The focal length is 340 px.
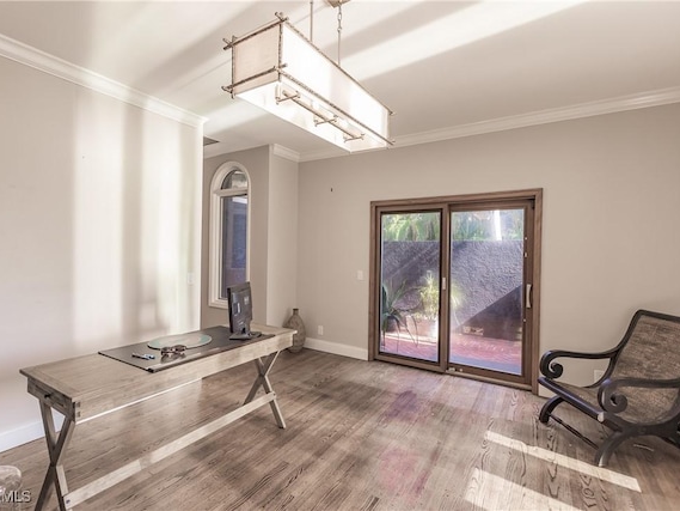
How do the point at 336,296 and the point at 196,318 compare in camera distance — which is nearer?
the point at 196,318

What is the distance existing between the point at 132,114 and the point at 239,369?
2.79 metres

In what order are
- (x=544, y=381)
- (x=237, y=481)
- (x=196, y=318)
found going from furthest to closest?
(x=196, y=318) > (x=544, y=381) > (x=237, y=481)

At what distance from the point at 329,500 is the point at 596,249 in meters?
3.05

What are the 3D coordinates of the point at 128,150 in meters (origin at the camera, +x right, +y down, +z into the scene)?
(-1.85, -0.92, 2.93)

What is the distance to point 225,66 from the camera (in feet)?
8.32

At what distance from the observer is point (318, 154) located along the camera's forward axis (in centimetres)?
464

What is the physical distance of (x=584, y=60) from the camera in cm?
244

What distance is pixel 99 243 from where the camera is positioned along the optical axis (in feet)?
9.00

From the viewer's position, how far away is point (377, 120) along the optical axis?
209 cm

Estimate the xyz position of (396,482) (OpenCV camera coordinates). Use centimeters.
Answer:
(33, 135, 204)

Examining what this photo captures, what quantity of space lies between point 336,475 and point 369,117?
7.09 feet

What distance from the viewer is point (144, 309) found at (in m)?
3.08

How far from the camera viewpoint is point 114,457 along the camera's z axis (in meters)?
2.18

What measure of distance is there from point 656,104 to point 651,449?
2.70m

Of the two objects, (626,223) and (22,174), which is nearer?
(22,174)

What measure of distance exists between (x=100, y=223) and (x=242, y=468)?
2186 mm

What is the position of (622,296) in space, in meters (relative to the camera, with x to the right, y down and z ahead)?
(2.47, 0.36, 3.07)

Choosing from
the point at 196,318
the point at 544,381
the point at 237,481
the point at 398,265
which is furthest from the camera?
the point at 398,265

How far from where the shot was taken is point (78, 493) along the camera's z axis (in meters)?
1.57

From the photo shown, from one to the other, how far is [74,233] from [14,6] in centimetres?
145

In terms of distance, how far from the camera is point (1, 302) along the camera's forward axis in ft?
7.30

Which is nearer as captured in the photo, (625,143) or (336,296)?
(625,143)
